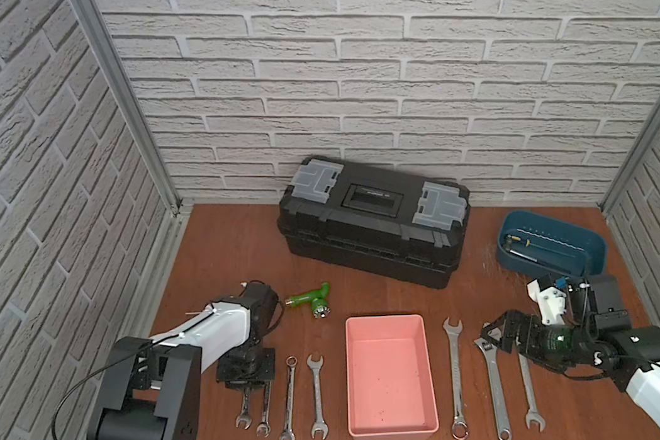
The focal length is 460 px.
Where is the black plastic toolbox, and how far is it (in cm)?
(335, 213), 97.2 cm
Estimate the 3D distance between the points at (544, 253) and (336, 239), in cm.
52.4
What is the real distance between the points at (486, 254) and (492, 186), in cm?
21.2
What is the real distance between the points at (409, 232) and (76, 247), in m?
0.641
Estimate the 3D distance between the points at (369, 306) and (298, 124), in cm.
46.1
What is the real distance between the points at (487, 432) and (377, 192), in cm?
53.5
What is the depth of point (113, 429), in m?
0.464
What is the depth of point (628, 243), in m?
1.185
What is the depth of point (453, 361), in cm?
94.2
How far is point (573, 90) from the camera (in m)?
1.014
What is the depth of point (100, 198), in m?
0.937
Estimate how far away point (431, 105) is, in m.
1.042
